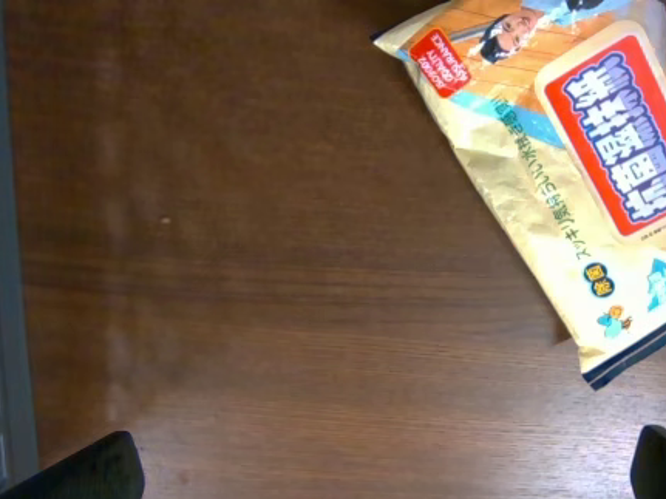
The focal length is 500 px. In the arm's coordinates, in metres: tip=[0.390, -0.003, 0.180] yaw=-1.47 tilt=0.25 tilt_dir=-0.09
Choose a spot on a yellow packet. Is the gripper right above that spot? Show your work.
Yellow packet: pixel (560, 85)
Spot straight below the gripper: (373, 268)
Error right in the image ≈ 0.087 m
Error up in the image ≈ 0.093 m
Image right, in the arm's axes = (cos(yaw), sin(yaw)) = (cos(-1.47), sin(-1.47)) = (0.101, -0.995)
Image up, in the arm's axes = (-sin(yaw), cos(yaw)) = (0.995, 0.101)
Move = error right · image right + error up · image up = 0.087 · (0.101, -0.995) + 0.093 · (0.995, 0.101) = (0.101, -0.077) m
Target = tip + move = (0.390, -0.003) + (0.101, -0.077) = (0.491, -0.080) m
Distance to move = √(0.101² + (-0.077)²) = 0.127 m
Lined up (within 0.02 m)? 0.127 ≥ 0.02, so no
